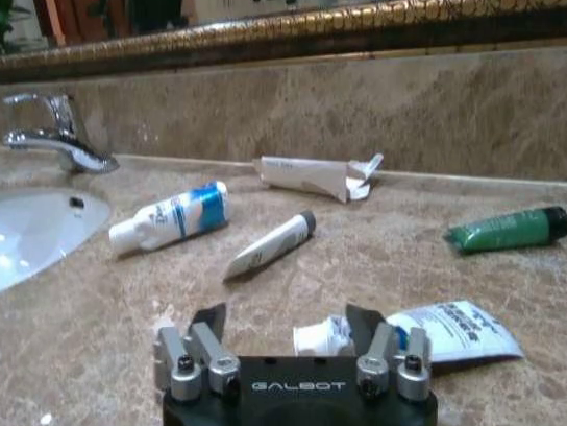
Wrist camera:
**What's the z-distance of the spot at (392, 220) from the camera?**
approximately 40.3 centimeters

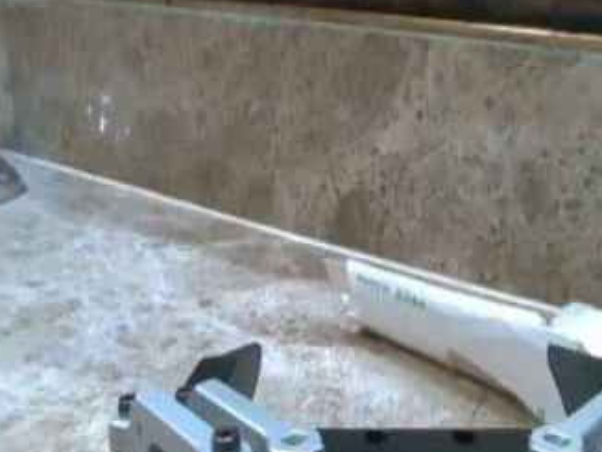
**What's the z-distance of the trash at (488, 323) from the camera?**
approximately 28.7 centimeters

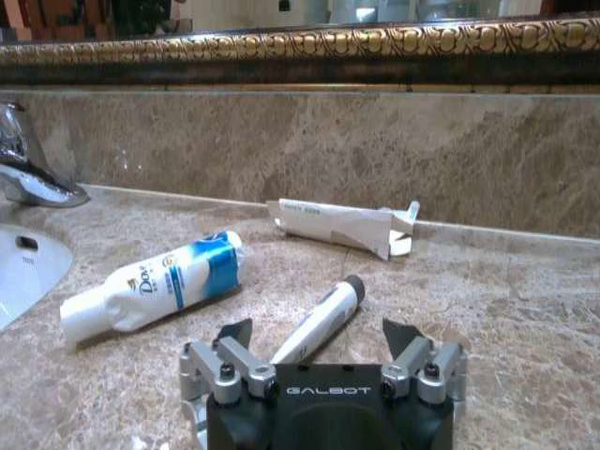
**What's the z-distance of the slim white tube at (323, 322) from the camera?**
approximately 22.5 centimeters

